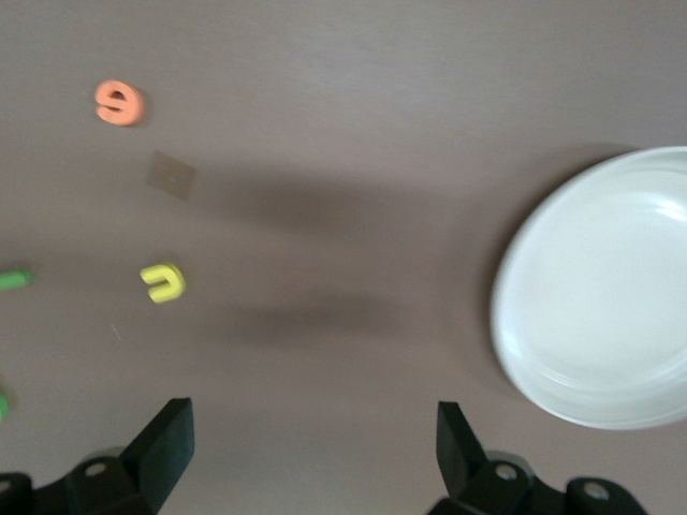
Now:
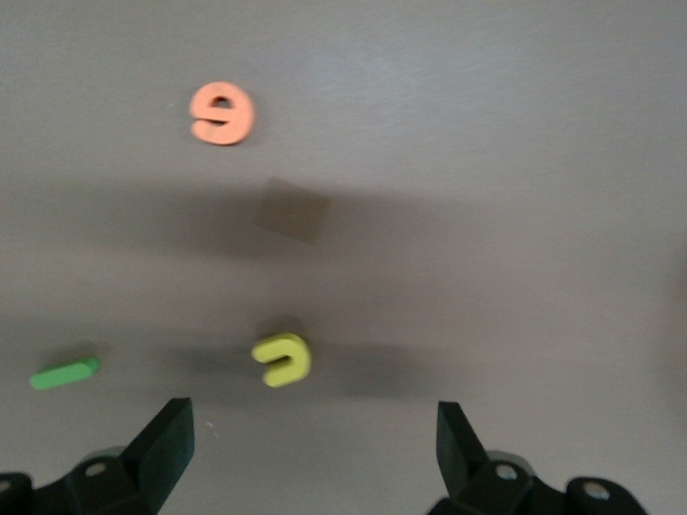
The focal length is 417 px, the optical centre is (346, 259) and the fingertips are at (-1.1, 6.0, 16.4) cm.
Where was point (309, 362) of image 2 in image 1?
[183, 286]
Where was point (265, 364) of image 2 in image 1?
[150, 285]
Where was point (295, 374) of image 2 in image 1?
[173, 294]
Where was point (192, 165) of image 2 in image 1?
[98, 138]
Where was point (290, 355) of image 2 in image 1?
[169, 280]
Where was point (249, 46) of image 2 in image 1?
[142, 55]
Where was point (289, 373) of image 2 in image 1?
[168, 293]
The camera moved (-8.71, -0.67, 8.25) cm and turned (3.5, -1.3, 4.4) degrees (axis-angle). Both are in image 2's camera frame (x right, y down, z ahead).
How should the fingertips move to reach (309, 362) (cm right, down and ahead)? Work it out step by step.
In image 1: (183, 286)
Lens distortion: small
Without the rotation = (183, 286) rotated by (-3.5, 1.3, -4.4) degrees = (196, 323)
Shift in x = 196 − 309 = -113 px
Pixels from centre = 196 − 346 = -150 px
Depth = (focal length × move right − pixels from centre × move ahead) ÷ shift = (417 × (-8.71) − (-150) × 8.25) ÷ (-113) = (-3632.07 − (-1237.5)) ÷ (-113) = -2394.57 ÷ (-113) = 21.2 cm
Right of the camera = (x − centre x) × depth ÷ focal length = (309 − 346) × 21.2 ÷ 417 = -1.9 cm
Down from the camera = (y − centre y) × depth ÷ focal length = (362 − 259) × 21.2 ÷ 417 = 5.2 cm
From the fingertips = (right, down, depth) − fingertips = (-1.9, 5.2, 21.2) − (-1.1, 6.0, 16.4) = (-0.8, -0.8, 4.8) cm
Would closing now pinch that exact spot? no
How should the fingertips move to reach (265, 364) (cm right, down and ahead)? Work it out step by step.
In image 1: (150, 285)
Lens distortion: small
Without the rotation = (150, 285) rotated by (-3.5, 1.3, -4.4) degrees = (164, 325)
Shift in x = 164 − 265 = -101 px
Pixels from centre = 164 − 346 = -182 px
Depth = (focal length × move right − pixels from centre × move ahead) ÷ shift = (417 × (-8.71) − (-182) × 8.25) ÷ (-101) = (-3632.07 − (-1501.5)) ÷ (-101) = -2130.57 ÷ (-101) = 21.1 cm
Right of the camera = (x − centre x) × depth ÷ focal length = (265 − 346) × 21.1 ÷ 417 = -4.1 cm
Down from the camera = (y − centre y) × depth ÷ focal length = (364 − 259) × 21.1 ÷ 417 = 5.3 cm
From the fingertips = (right, down, depth) − fingertips = (-4.1, 5.3, 21.1) − (-1.1, 6.0, 16.4) = (-3.0, -0.7, 4.7) cm
Would closing now pinch that exact spot? no
